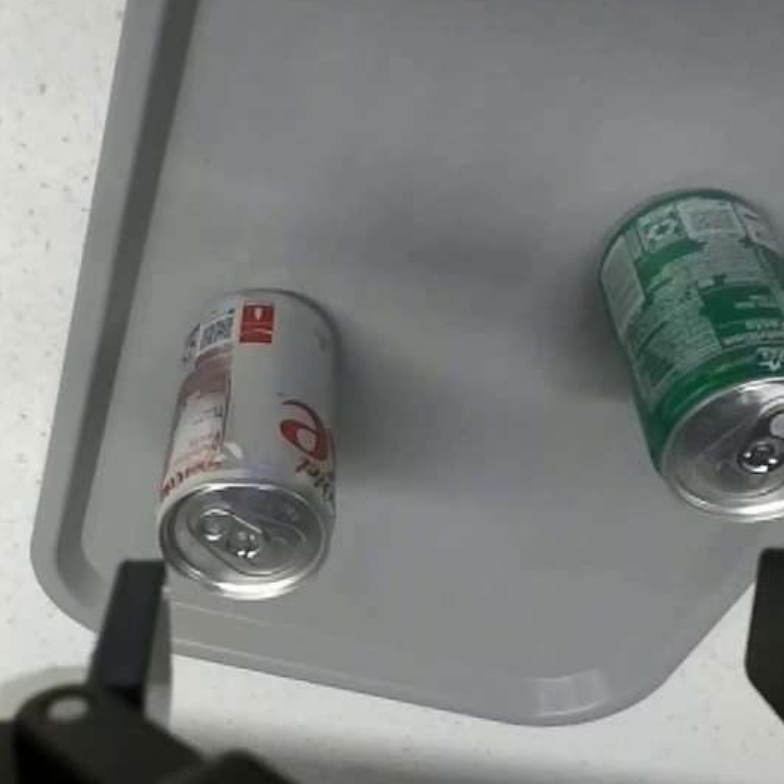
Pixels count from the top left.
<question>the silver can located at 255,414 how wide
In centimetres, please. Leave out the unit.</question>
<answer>5.2</answer>
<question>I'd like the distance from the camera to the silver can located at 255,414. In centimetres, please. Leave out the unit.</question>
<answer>33.7</answer>
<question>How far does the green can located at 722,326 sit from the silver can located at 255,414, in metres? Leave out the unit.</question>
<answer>0.137</answer>
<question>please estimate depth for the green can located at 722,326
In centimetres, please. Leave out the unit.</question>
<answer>30.4</answer>
